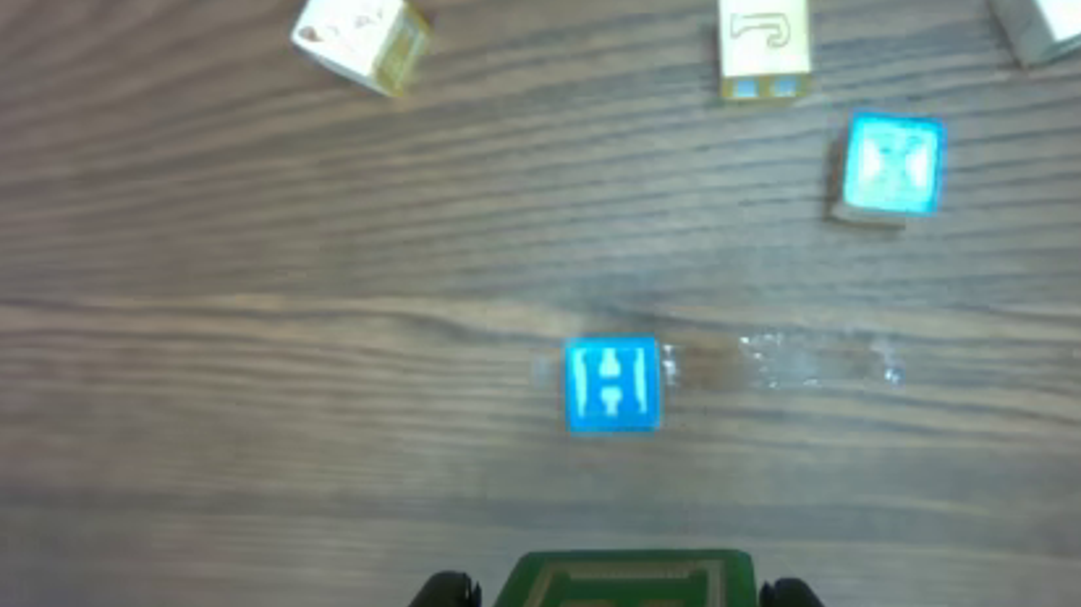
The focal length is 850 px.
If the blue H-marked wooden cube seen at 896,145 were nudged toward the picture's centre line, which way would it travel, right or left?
Left.
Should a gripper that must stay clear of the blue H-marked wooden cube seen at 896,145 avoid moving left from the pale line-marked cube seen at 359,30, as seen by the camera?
No.
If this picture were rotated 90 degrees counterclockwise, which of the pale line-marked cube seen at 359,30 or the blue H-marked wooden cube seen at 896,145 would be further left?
The pale line-marked cube.
